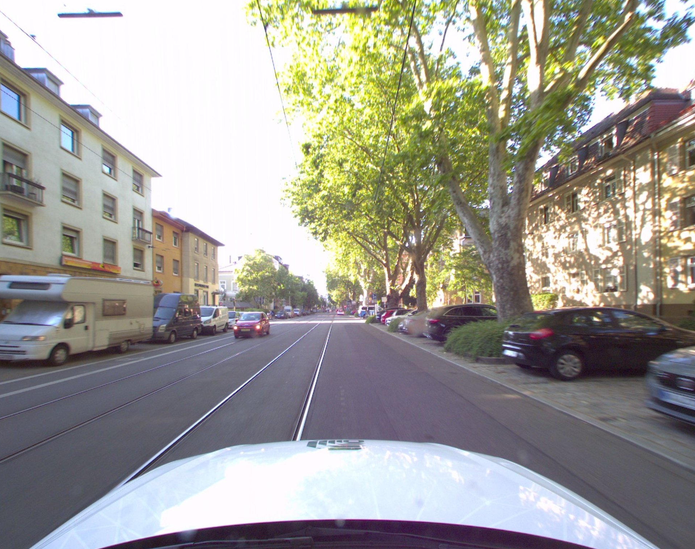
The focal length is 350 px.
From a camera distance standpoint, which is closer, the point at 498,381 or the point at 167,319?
the point at 498,381

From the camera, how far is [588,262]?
82.4 ft

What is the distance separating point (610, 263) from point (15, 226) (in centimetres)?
3551

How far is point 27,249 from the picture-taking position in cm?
1737

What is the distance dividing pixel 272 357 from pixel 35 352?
22.5 ft

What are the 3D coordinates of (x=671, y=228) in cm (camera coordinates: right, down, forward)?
(1681, -225, 1948)

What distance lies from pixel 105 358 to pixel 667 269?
27.1 m

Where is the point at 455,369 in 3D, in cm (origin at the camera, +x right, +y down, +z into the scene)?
(278, 247, 907)

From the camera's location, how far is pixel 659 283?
1989cm

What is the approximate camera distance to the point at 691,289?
1828 centimetres

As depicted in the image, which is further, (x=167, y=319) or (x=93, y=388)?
(x=167, y=319)

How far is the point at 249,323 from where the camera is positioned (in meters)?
19.8

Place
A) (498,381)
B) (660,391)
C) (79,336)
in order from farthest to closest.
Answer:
1. (79,336)
2. (498,381)
3. (660,391)

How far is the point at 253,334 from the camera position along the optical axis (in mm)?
19650

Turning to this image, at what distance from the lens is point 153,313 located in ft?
50.8

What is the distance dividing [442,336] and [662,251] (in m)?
15.0

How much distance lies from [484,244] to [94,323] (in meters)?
13.9

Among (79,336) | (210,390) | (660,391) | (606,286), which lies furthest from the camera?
(606,286)

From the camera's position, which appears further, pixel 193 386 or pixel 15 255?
pixel 15 255

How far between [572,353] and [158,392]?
8.24 m

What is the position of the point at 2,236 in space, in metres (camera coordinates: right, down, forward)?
(-16.48, -1.75, 16.11)

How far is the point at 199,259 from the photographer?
38088mm

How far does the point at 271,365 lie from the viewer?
379 inches
